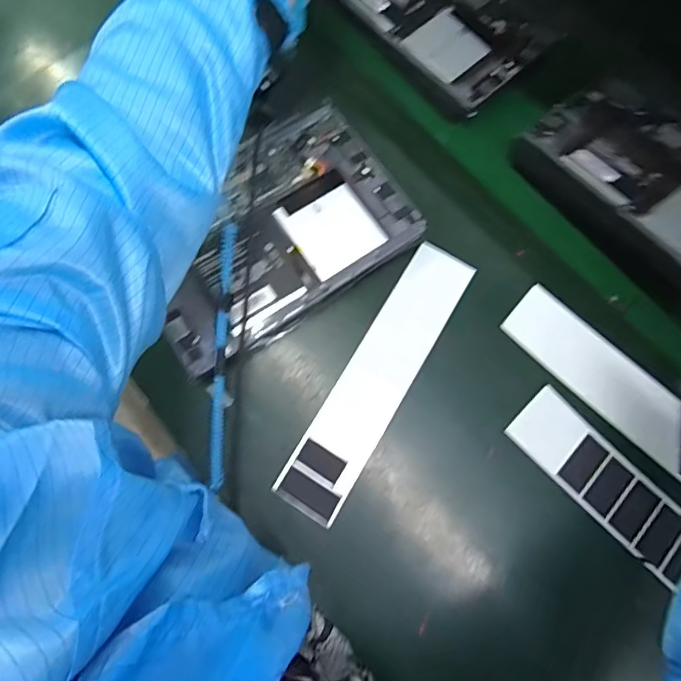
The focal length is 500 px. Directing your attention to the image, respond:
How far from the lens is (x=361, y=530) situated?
43.8cm

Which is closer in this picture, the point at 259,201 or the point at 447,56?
the point at 259,201

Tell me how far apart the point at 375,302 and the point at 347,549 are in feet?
0.70

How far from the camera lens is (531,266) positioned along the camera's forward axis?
0.50m

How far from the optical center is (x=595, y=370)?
0.49m

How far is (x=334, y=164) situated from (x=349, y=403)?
23.0 cm

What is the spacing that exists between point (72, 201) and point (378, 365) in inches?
12.28

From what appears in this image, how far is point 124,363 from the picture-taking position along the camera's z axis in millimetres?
245

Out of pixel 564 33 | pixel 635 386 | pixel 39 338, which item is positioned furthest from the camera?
pixel 564 33

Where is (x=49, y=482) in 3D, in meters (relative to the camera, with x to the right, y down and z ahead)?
(-0.095, 0.045, 0.164)

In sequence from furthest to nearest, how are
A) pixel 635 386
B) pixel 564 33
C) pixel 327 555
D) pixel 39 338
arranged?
pixel 564 33
pixel 635 386
pixel 327 555
pixel 39 338

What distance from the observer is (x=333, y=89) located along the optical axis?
0.50m

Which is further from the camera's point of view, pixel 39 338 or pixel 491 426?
pixel 491 426

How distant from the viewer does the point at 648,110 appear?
0.53 m

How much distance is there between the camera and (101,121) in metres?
0.23

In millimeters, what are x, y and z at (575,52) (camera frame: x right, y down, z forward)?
(263, -327, 547)

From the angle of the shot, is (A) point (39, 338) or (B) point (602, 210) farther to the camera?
(B) point (602, 210)

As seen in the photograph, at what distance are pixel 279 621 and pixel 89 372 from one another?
0.467 ft

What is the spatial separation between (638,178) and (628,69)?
0.17 m

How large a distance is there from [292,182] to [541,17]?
1.196ft

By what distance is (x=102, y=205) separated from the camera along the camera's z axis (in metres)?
0.22

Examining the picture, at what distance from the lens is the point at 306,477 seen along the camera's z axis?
1.455 feet

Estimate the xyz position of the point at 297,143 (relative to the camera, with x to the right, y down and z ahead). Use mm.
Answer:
(-44, -199, 479)
